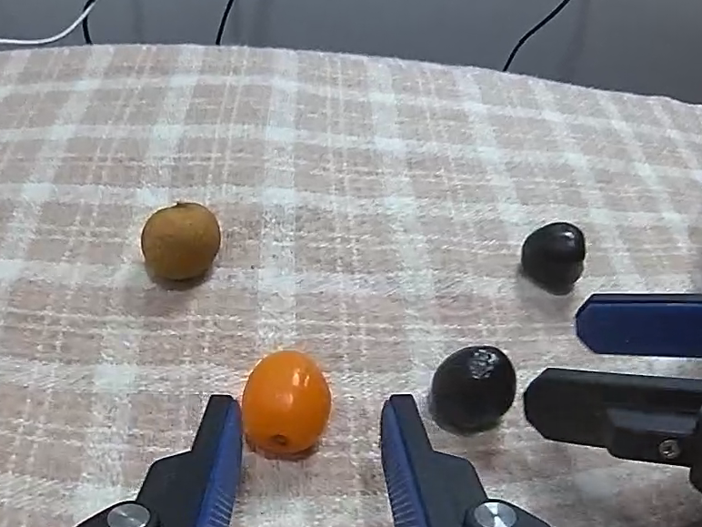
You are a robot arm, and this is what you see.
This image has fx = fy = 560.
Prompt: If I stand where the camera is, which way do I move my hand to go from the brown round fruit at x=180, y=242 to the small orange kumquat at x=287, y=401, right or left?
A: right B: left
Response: A: right

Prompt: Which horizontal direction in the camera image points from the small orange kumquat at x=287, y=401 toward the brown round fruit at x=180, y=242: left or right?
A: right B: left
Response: B: left

